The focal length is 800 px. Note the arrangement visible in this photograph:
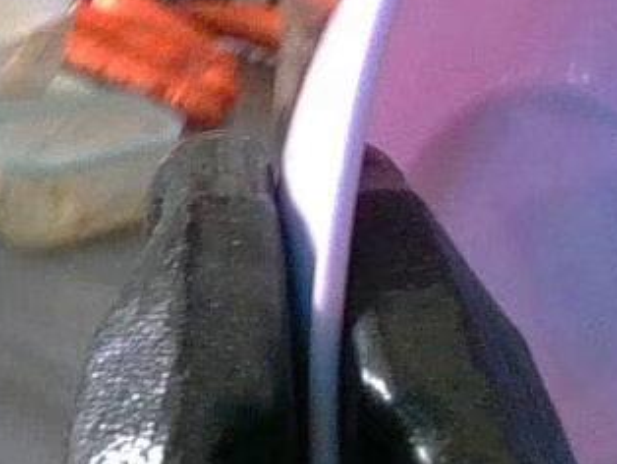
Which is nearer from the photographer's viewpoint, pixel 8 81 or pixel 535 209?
pixel 535 209

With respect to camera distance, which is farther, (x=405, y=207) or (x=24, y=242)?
(x=24, y=242)

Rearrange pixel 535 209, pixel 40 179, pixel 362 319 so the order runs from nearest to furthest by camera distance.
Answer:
pixel 362 319 < pixel 535 209 < pixel 40 179

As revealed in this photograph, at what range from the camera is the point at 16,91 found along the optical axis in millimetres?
337

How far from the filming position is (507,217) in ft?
0.465

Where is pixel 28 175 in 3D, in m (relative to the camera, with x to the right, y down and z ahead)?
(-0.108, -0.022, 0.299)

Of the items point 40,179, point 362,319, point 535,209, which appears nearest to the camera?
point 362,319

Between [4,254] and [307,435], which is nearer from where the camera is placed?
[307,435]

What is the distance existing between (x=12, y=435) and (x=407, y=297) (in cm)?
20.7

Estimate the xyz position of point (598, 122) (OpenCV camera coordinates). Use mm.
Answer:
(52, -20, 146)

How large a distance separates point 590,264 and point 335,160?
0.313 feet

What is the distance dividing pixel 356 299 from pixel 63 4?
36.7 cm

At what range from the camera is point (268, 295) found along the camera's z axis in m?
0.064

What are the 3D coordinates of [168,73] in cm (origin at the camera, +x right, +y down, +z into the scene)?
(-8.7, -9.9, 48.3)

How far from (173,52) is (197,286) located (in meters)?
0.464

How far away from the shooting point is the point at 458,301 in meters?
0.065

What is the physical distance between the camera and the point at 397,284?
0.214ft

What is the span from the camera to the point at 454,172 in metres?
0.136

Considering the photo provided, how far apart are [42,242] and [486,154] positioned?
21.9 centimetres

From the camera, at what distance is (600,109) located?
0.146 m

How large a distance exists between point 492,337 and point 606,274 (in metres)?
0.094

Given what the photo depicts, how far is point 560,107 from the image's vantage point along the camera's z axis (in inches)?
5.63

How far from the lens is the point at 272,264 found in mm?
67
